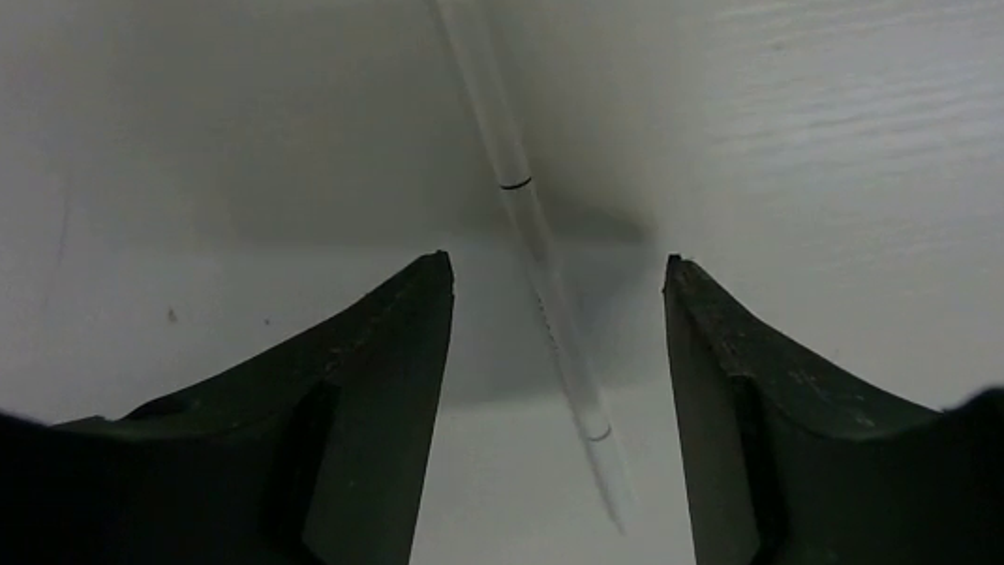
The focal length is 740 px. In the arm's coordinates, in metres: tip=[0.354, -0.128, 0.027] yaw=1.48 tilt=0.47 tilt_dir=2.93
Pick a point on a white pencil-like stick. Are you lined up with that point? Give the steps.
White pencil-like stick: pixel (464, 21)
Going straight down, the gripper lands at: (556, 243)
Offset right in the picture ≈ -0.015 m
Offset up in the picture ≈ 0.049 m
Picture right, in the arm's axes = (cos(yaw), sin(yaw)) = (cos(1.48), sin(1.48)) = (0.091, 0.996)
Picture up, in the arm's axes = (-sin(yaw), cos(yaw)) = (-0.996, 0.091)
Move = offset right · picture right + offset up · picture up = -0.015 · (0.091, 0.996) + 0.049 · (-0.996, 0.091) = (-0.050, -0.010) m
Goal = tip + move = (0.354, -0.128) + (-0.050, -0.010) = (0.304, -0.138) m
Length of the move = √((-0.050)² + (-0.010)²) = 0.051 m
Lined up (within 0.02 m)? 0.051 ≥ 0.02, so no
